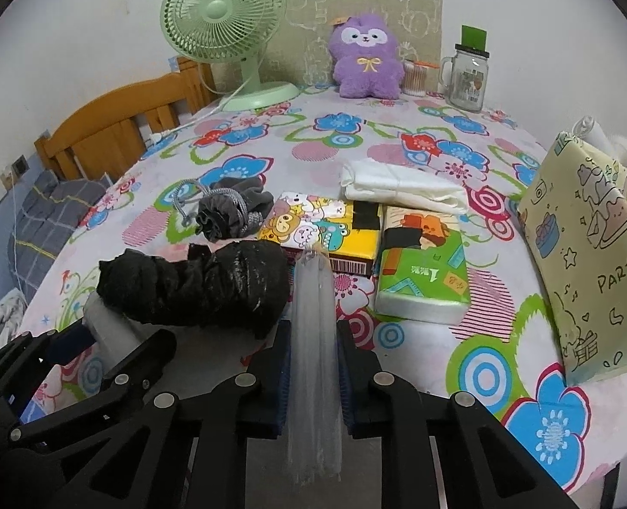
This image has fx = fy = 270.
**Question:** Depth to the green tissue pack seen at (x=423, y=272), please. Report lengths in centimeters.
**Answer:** The depth is 13.4 centimeters.

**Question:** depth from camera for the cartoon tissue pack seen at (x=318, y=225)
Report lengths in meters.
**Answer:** Its depth is about 0.164 meters.

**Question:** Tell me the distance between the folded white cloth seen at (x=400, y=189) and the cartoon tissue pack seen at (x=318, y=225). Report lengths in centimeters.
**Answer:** It's about 5.8 centimeters.

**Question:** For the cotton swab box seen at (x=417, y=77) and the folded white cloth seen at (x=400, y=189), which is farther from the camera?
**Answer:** That would be the cotton swab box.

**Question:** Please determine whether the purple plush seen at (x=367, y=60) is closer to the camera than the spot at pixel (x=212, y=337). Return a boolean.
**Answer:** False

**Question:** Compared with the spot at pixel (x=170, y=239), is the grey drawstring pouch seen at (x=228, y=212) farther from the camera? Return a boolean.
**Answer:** False

